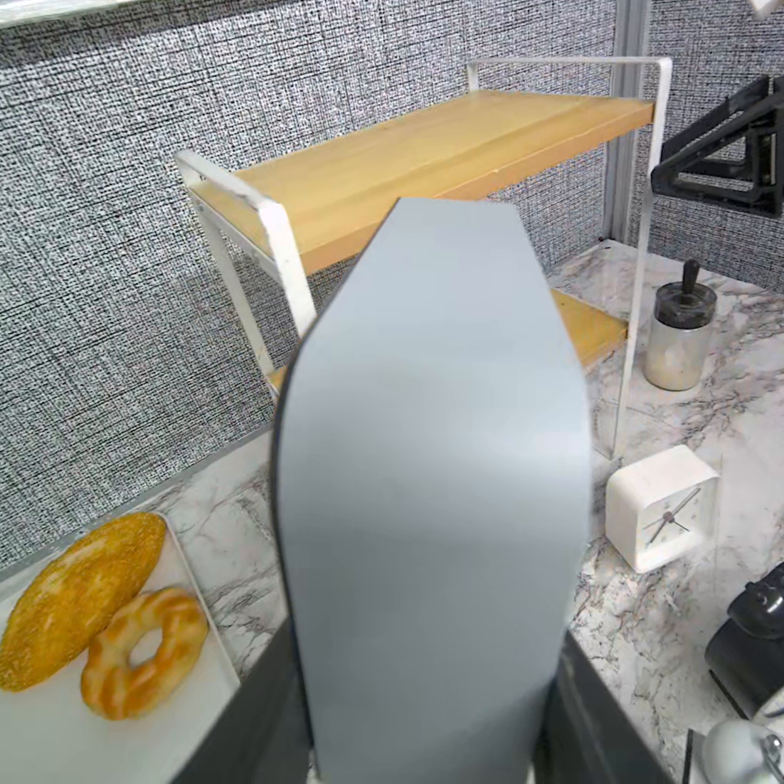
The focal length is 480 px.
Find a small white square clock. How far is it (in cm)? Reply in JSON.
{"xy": [662, 491], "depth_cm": 38.5}
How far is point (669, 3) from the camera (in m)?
0.716
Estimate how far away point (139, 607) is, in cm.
44.3
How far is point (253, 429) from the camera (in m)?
0.662
